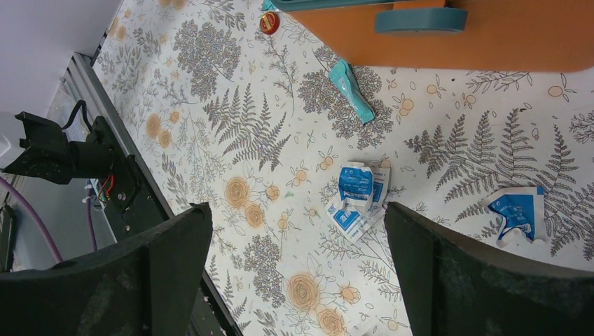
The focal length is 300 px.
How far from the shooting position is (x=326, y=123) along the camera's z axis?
0.328m

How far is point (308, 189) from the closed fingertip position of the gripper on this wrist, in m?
0.186

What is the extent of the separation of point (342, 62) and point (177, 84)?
0.281 metres

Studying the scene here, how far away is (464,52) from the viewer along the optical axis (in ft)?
0.719

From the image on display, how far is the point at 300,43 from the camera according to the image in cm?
35.2

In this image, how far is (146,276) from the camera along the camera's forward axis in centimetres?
8.6

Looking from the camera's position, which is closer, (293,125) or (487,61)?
(487,61)

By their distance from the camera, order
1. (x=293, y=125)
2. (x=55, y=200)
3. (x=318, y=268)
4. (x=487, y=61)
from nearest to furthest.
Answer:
1. (x=487, y=61)
2. (x=318, y=268)
3. (x=293, y=125)
4. (x=55, y=200)

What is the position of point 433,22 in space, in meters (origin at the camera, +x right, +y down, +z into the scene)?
(0.068, -0.075, 0.152)

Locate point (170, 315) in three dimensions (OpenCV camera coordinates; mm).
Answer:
(-44, 49, 102)

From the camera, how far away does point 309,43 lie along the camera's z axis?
345mm

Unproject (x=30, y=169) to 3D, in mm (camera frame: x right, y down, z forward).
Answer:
(-380, -2, 423)

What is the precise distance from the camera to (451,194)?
261 millimetres

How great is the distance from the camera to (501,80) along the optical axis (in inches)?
9.68

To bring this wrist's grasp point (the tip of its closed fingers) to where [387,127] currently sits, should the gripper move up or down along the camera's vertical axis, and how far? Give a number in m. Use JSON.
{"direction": "up", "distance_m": 0.061}

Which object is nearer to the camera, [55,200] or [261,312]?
[261,312]

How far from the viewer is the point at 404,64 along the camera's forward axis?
27.7 cm

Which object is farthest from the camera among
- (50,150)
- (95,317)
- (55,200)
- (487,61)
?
(55,200)

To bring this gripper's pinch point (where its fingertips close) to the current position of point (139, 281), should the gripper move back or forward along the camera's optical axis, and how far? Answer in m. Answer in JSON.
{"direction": "back", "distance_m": 0.066}

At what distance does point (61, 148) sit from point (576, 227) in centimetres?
60.5

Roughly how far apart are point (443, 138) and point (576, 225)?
0.367ft

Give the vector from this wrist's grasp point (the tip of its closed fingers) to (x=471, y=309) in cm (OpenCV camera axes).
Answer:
(4.3, 1.6, -7.5)

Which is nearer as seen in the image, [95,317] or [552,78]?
[95,317]

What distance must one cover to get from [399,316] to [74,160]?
0.511m

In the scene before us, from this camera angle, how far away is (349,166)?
0.298 meters

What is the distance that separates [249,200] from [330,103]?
155 millimetres

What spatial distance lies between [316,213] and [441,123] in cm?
15.2
